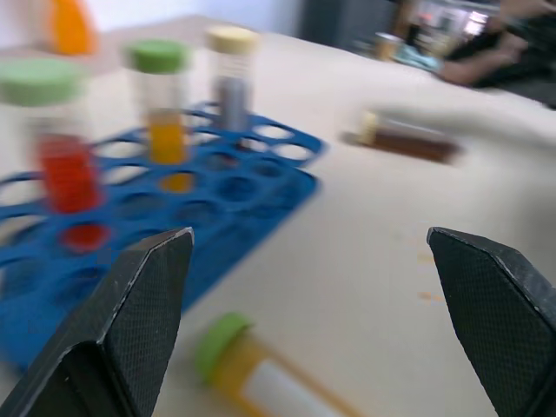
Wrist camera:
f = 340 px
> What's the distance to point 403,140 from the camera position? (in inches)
14.8
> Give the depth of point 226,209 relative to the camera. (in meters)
0.205
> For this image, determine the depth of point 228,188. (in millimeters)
235
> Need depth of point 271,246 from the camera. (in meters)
0.245
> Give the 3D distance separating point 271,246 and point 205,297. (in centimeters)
6.1
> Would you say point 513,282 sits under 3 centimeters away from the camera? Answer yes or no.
no
